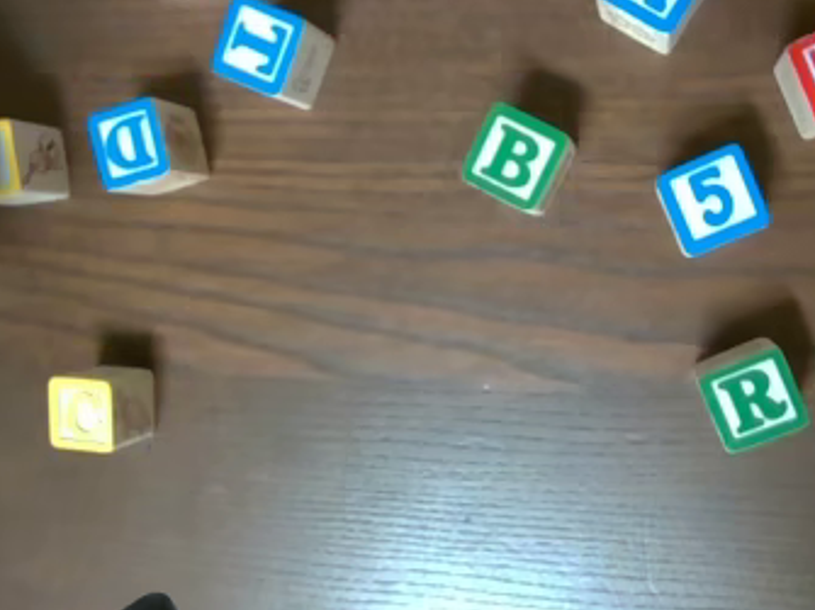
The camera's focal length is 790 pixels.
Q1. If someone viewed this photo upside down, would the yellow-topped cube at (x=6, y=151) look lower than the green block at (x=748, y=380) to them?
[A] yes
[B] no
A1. [A] yes

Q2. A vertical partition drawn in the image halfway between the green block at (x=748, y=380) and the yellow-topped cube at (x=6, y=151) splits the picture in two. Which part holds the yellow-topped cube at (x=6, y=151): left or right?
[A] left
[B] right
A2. [A] left

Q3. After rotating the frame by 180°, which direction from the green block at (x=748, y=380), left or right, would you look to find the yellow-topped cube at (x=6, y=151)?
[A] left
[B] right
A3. [B] right

